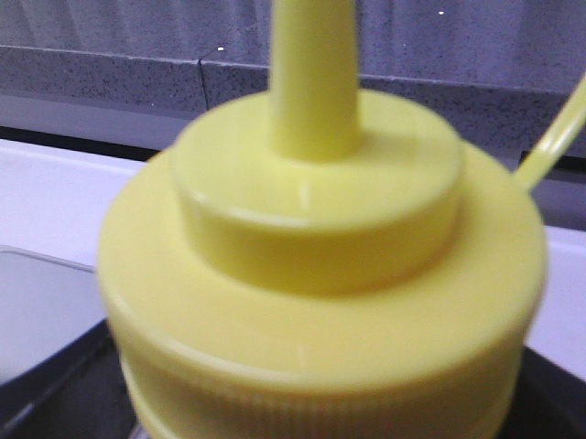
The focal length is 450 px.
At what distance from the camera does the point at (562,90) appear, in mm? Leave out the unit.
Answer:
258
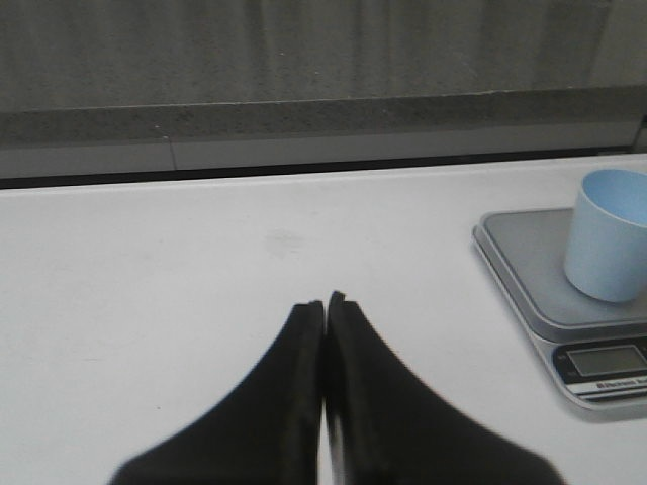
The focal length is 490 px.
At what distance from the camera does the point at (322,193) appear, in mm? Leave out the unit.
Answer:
581
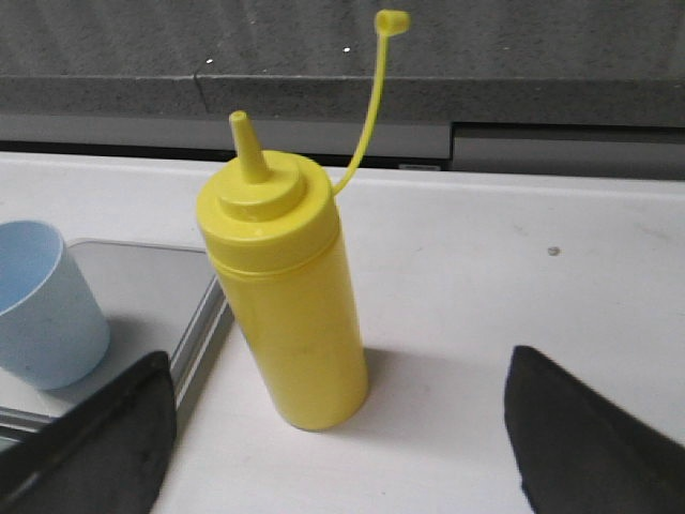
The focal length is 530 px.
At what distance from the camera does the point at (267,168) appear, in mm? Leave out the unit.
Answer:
214
